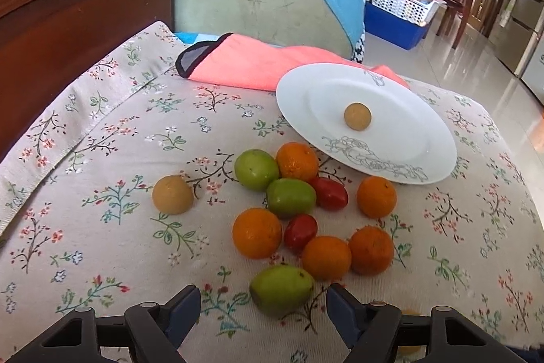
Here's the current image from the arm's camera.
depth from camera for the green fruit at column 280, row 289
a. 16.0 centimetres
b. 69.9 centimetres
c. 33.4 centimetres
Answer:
a. 16.0 centimetres
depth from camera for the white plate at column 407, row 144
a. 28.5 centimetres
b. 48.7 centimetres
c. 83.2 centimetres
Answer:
a. 28.5 centimetres
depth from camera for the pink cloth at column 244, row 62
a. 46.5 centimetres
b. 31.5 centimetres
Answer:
b. 31.5 centimetres
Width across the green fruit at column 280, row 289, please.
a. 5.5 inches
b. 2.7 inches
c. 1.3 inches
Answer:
c. 1.3 inches
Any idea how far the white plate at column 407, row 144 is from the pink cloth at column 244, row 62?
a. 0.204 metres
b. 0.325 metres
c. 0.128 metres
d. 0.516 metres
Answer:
a. 0.204 metres
